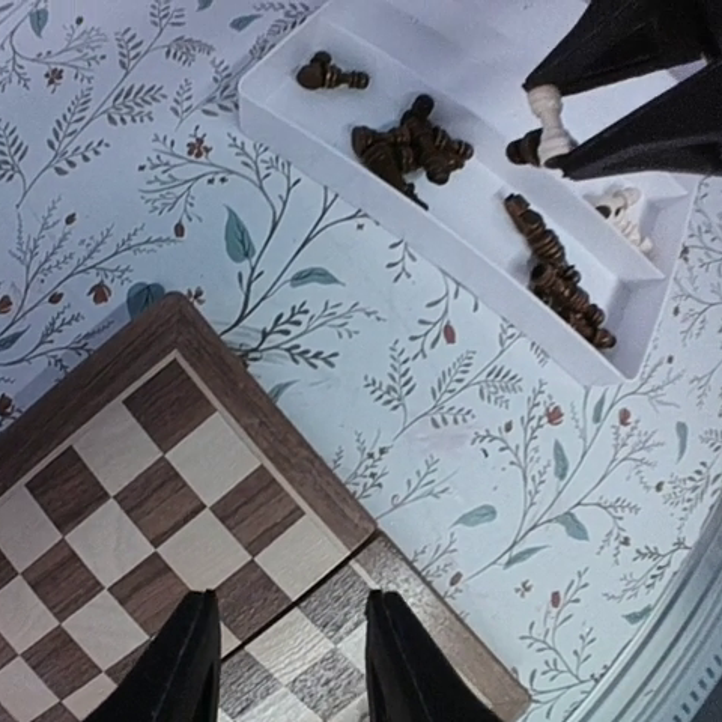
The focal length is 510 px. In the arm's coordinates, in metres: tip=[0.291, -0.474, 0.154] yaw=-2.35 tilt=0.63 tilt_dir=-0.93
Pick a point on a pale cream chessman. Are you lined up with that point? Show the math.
Pale cream chessman: pixel (545, 101)
Going straight down, the gripper lands at: (262, 521)
Gap right in the image ~ 0.099 m
Gap up in the image ~ 0.155 m
Image right, in the arm's axes = (cos(yaw), sin(yaw)) = (cos(-2.35), sin(-2.35)) = (-0.703, -0.711)
Image up, in the arm's axes = (-sin(yaw), cos(yaw)) = (0.711, -0.703)
Move = gap right * image right + gap up * image up = 0.099 * (-0.703, -0.711) + 0.155 * (0.711, -0.703) = (0.041, -0.179) m
New position = tip + move = (0.291, -0.474) + (0.041, -0.179) = (0.332, -0.653) m
Distance to move = sqrt(0.041**2 + (-0.179)**2) = 0.184 m
Lined up (within 0.02 m)? 0.184 >= 0.02, so no
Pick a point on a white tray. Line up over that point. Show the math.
White tray: pixel (345, 23)
Going straight down, the gripper lands at: (262, 521)
Gap right in the image ~ 0.050 m
Gap up in the image ~ 0.300 m
Image right, in the arm's axes = (cos(yaw), sin(yaw)) = (cos(-2.35), sin(-2.35)) = (-0.703, -0.711)
Image up, in the arm's axes = (-sin(yaw), cos(yaw)) = (0.711, -0.703)
Move = gap right * image right + gap up * image up = 0.050 * (-0.703, -0.711) + 0.300 * (0.711, -0.703) = (0.178, -0.246) m
New position = tip + move = (0.291, -0.474) + (0.178, -0.246) = (0.469, -0.720) m
Distance to move = sqrt(0.178**2 + (-0.246)**2) = 0.304 m
Lined up already (within 0.02 m)? 0.304 >= 0.02, so no
